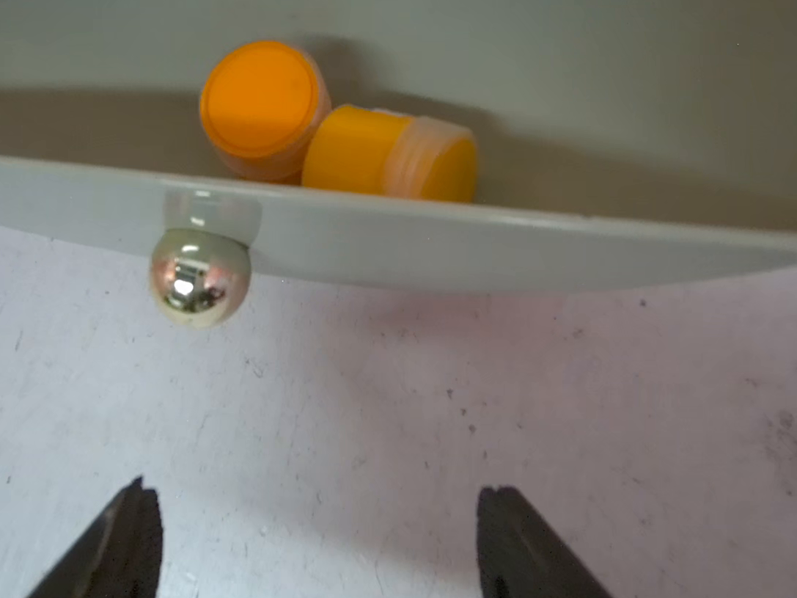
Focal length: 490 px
how far r the fingers from the orange paint can at x=264, y=106
Report lengths in inches. Just the number. 3.4
